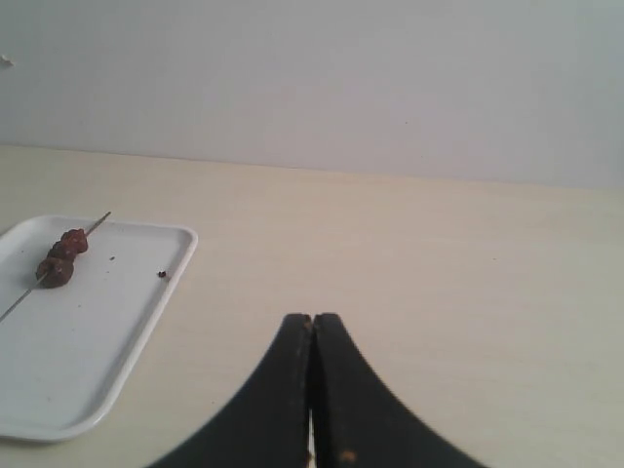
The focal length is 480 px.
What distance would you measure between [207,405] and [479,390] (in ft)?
0.653

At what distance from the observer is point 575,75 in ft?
1.953

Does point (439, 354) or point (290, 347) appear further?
point (439, 354)

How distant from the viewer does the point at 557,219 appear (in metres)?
0.602

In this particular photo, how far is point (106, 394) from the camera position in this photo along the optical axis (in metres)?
0.336

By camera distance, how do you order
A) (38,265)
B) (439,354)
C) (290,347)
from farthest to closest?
(38,265)
(439,354)
(290,347)

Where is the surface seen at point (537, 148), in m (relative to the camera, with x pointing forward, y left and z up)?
(0.651, -0.305, 0.089)

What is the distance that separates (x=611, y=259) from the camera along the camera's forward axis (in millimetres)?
529

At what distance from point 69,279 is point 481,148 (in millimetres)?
521

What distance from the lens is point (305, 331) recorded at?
0.104 meters

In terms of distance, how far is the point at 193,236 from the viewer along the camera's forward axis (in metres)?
0.504

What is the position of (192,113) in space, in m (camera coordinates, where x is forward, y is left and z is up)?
(0.654, 0.160, 0.137)

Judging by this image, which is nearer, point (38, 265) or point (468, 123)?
point (38, 265)

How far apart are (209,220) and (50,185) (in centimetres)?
21.4

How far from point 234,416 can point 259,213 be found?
0.504 metres

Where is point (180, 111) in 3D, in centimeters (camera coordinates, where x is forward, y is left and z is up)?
(65.4, 17.6, 14.0)

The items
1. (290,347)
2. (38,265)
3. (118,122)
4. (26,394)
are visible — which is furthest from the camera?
(118,122)

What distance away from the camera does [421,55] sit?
0.593 m

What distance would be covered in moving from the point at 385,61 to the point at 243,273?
1.059 ft

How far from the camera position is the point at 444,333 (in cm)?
41.1

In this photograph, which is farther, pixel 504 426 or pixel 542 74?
pixel 542 74

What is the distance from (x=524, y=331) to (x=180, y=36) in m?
0.506

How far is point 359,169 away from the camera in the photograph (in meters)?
0.683
